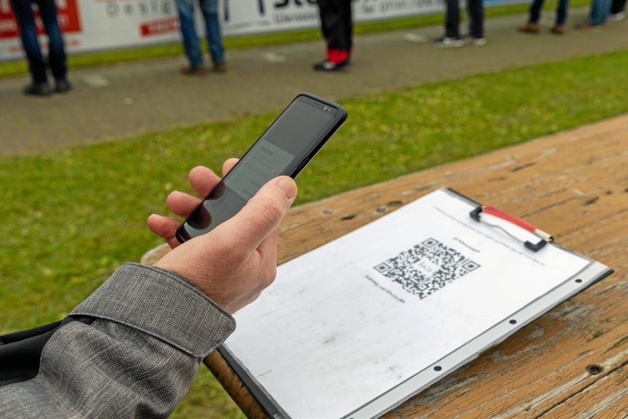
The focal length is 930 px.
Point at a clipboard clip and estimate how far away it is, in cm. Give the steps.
Location: (514, 221)
Opposite edges: (475, 208), (552, 240)
Span in the image = √((552 - 475)² + (240 - 208)²) = 83 px
True span ≈ 9.5 cm
Distance from the camera = focal length · true span / span in the image = 930 · 9.5 / 83 = 106.4 cm
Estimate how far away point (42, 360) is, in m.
0.77
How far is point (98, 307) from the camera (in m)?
0.79
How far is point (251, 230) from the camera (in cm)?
83.1
